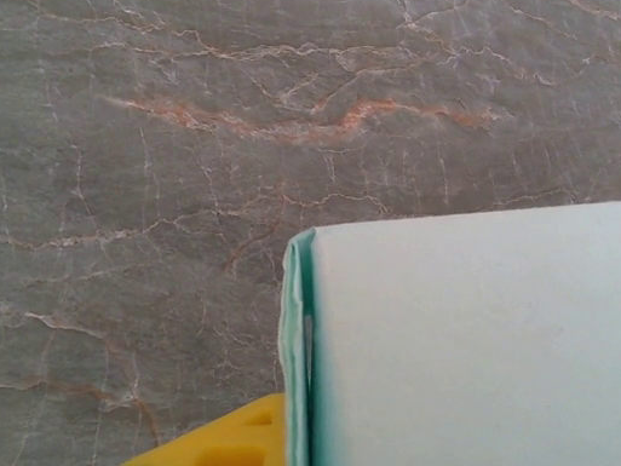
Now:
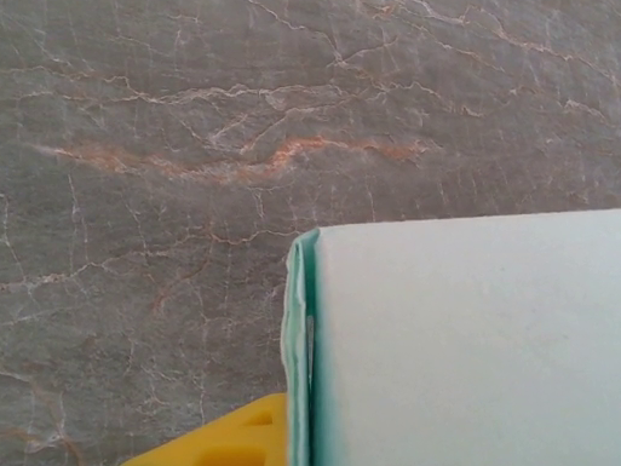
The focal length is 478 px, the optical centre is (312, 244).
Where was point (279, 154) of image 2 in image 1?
[349, 116]
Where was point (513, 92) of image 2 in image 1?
[586, 61]
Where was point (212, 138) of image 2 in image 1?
[283, 97]
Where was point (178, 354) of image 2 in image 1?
[251, 317]
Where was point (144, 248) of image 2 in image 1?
[216, 207]
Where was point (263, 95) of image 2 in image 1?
[333, 54]
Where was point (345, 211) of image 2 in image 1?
[417, 177]
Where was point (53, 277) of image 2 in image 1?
[126, 233]
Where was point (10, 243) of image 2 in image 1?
[83, 196]
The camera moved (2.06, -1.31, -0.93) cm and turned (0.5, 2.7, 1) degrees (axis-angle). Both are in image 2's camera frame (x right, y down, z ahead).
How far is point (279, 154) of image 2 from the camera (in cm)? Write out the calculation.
Match in image 1: (349, 116)
Lens distortion: small
Without the rotation = (349, 116) rotated by (-0.5, -2.7, -1) degrees = (324, 120)
Disparity in x = 324 - 279 = 45 px
Pixels from centre = 324 - 312 = 12 px
Depth = (focal length * move right - pixels from centre * move ahead) / disparity = (478 * 2.06 - 12 * (-0.93)) / 45 = (984.68 - (-11.16)) / 45 = 995.84 / 45 = 22.1 cm
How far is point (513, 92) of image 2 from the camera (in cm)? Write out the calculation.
Match in image 1: (586, 61)
Lens distortion: small
Without the rotation = (586, 61) rotated by (-0.5, -2.7, -1) degrees = (553, 66)
Disparity in x = 553 - 513 = 40 px
Pixels from centre = 553 - 312 = 241 px
Depth = (focal length * move right - pixels from centre * move ahead) / disparity = (478 * 2.06 - 241 * (-0.93)) / 40 = (984.68 - (-224.13)) / 40 = 1208.81 / 40 = 30.2 cm
